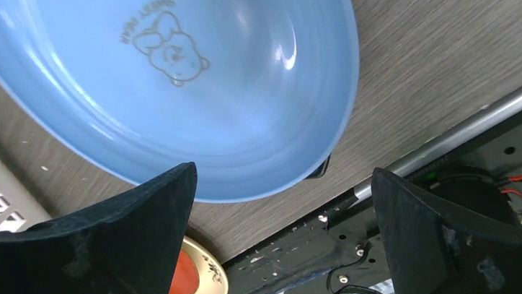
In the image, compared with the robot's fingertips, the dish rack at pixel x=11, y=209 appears lower.
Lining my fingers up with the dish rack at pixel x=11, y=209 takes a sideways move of 9.5 in left.
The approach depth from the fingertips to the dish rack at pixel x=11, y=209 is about 1.6 in.
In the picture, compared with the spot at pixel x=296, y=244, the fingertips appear higher.
